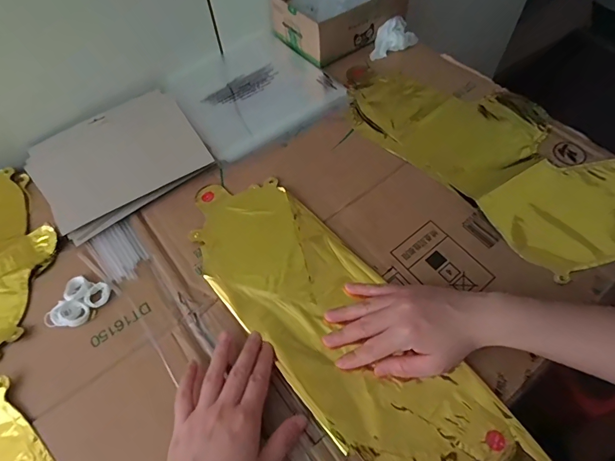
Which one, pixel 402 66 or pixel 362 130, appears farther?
pixel 402 66

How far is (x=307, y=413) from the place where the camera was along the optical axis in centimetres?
35.6

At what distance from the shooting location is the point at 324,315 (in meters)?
0.394

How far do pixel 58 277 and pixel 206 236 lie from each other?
0.169 m

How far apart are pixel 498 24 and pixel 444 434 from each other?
39.05 inches

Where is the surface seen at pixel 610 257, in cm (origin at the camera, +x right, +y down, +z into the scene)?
(33.0, 2.8, 43.3)

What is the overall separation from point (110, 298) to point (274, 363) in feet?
0.629

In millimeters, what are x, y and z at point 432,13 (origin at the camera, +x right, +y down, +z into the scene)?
(324, -564, 993)

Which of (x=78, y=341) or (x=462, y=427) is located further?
(x=78, y=341)

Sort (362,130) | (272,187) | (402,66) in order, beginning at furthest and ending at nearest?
(402,66) > (362,130) > (272,187)

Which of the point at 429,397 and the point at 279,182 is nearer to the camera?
the point at 429,397

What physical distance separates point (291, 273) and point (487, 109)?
35.5 cm

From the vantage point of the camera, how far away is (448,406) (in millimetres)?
357

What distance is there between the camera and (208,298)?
410 millimetres

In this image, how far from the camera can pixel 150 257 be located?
0.440 metres

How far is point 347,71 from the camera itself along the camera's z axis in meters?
0.588

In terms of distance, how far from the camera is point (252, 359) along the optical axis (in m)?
0.360

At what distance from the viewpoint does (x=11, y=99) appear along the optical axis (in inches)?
22.66

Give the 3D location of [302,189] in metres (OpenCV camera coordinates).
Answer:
(-0.006, -0.050, 0.472)

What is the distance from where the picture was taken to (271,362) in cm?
36.8

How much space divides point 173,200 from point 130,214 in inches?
2.15

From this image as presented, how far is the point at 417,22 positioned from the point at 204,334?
3.339 feet

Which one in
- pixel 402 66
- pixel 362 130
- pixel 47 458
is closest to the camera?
pixel 47 458
